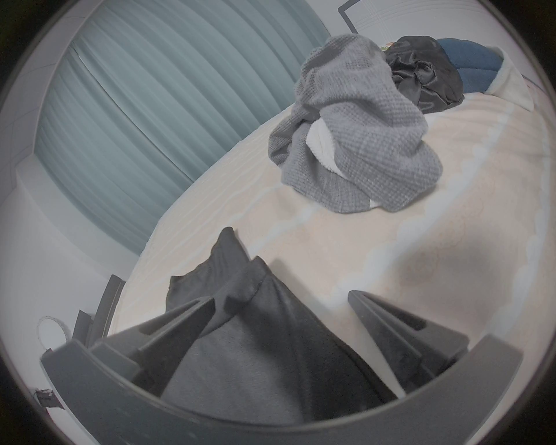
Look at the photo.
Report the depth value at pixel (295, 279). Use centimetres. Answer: 9.9 cm
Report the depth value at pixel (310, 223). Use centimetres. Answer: 12.2 cm
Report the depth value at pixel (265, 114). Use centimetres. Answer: 101.9 cm
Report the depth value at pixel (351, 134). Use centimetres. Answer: 8.0 cm
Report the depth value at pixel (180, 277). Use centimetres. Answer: 17.6 cm
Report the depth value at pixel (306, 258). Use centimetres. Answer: 10.4 cm
